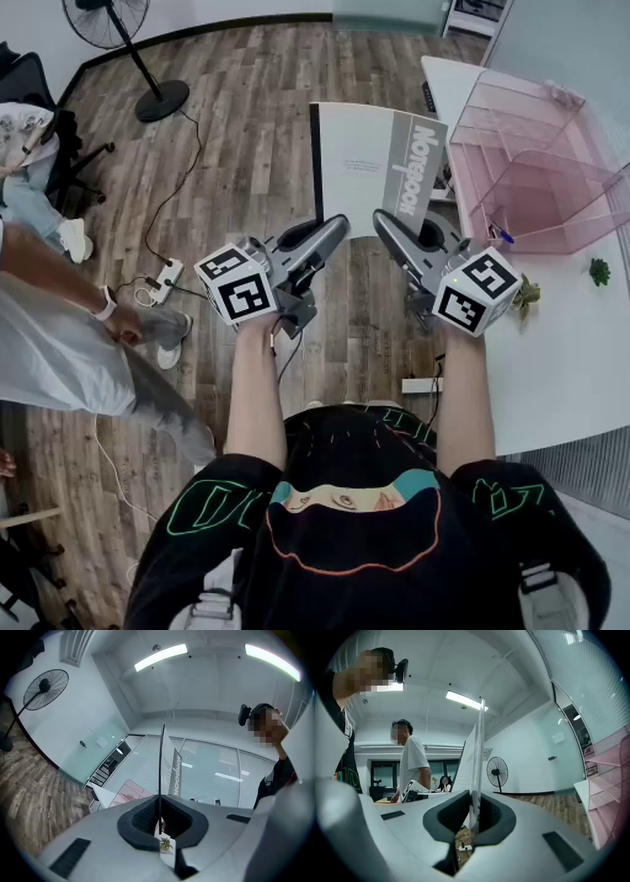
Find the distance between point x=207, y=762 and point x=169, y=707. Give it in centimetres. approximately 199 cm
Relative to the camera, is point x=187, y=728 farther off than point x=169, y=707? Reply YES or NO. NO
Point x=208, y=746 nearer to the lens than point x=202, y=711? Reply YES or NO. YES
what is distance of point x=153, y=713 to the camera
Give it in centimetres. approximately 249 cm
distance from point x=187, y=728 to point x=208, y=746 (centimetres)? approximately 72 cm
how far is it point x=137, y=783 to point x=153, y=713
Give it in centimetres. approximately 242 cm
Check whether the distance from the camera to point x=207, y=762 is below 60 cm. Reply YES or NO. NO
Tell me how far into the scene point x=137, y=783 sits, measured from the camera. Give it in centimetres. approximately 117 cm
